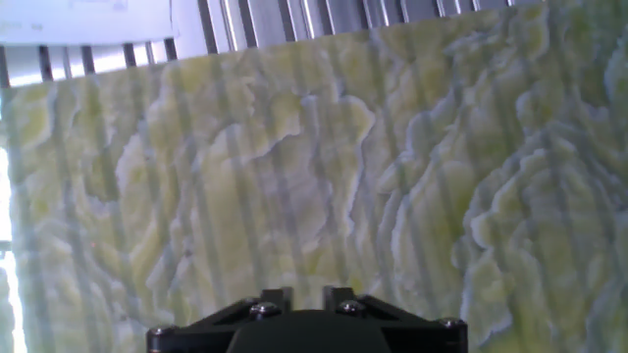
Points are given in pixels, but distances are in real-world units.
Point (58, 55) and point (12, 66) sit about 3.9 centimetres from each other.
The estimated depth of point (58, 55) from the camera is 36.7 centimetres.
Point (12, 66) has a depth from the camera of 36.7 centimetres.
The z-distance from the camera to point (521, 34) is 37.9 centimetres.
